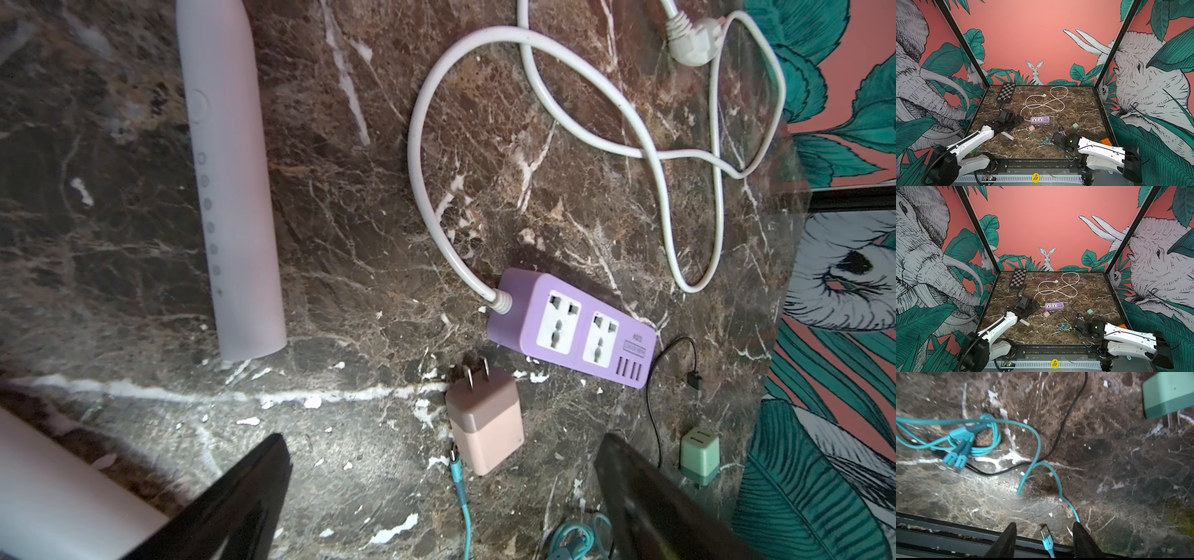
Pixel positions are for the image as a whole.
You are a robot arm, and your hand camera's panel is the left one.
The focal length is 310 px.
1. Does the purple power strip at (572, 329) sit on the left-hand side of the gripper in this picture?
nope
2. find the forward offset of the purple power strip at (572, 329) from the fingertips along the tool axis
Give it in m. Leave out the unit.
0.108
